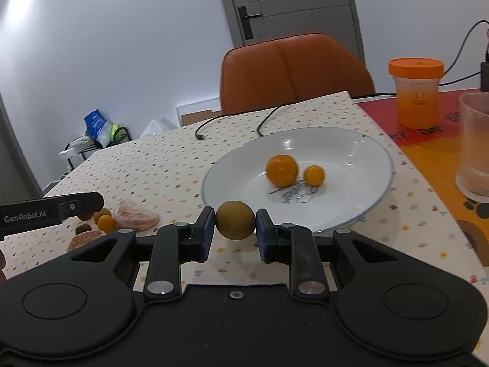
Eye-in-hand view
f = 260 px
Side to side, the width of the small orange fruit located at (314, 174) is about 2.5 centimeters.
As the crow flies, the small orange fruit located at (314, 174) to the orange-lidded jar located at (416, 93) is 23.2 centimeters.
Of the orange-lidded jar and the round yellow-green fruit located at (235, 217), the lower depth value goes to the round yellow-green fruit.
